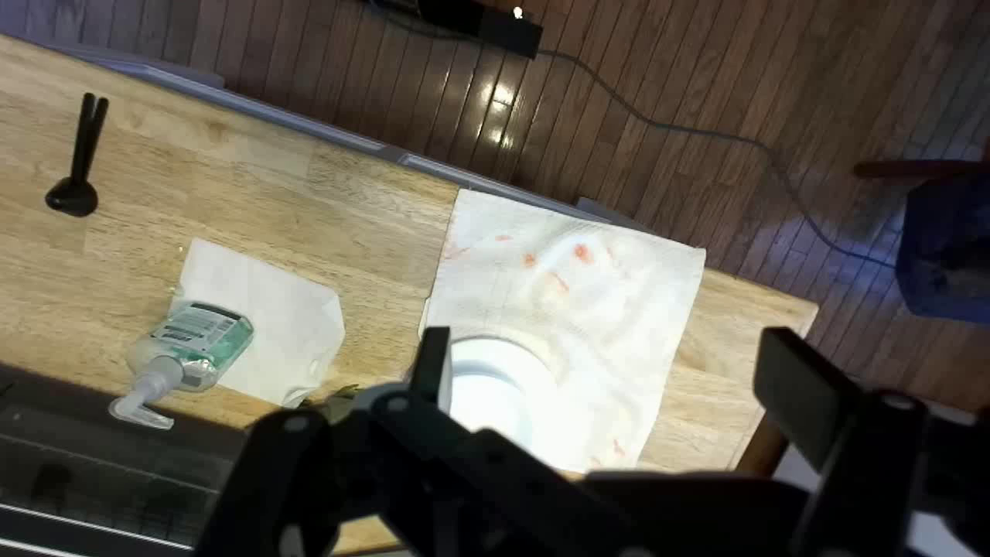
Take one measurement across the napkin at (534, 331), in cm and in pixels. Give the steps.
Actual size ≈ 26.9 cm
Endpoints: (428, 303), (669, 368)
Size in pixels = √((669 − 428)² + (368 − 303)²) = 250 px
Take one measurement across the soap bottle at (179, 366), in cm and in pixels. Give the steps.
Actual size ≈ 6.7 cm
Endpoints: (147, 334), (203, 390)
Size in pixels = √((203 − 147)² + (390 − 334)²) = 79 px
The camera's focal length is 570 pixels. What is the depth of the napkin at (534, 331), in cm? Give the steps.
Distance = focal length × actual size ÷ size in pixels = 570 × 26.9 ÷ 250 = 61.3 cm
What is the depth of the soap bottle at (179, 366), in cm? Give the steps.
Distance = focal length × actual size ÷ size in pixels = 570 × 6.7 ÷ 79 = 48.3 cm
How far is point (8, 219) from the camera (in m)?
0.53
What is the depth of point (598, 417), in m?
0.63
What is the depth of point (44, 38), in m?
1.31
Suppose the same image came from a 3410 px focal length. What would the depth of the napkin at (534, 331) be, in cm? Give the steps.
Distance = focal length × actual size ÷ size in pixels = 3410 × 26.9 ÷ 250 = 366.9 cm
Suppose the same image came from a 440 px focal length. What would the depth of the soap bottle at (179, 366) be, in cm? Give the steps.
Distance = focal length × actual size ÷ size in pixels = 440 × 6.7 ÷ 79 = 37.3 cm
